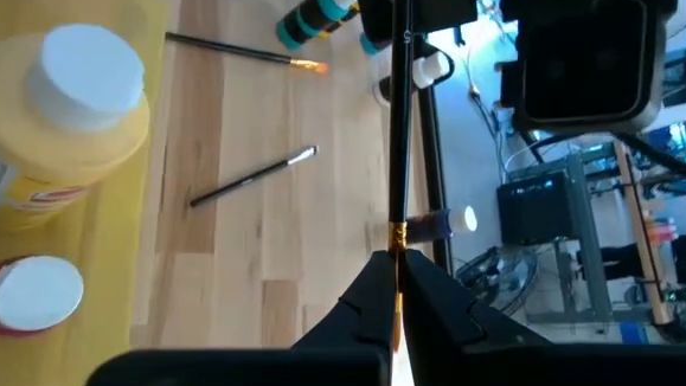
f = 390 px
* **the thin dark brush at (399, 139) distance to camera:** 0.09m
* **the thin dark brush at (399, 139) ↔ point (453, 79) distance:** 2.94m
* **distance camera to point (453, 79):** 2.80m
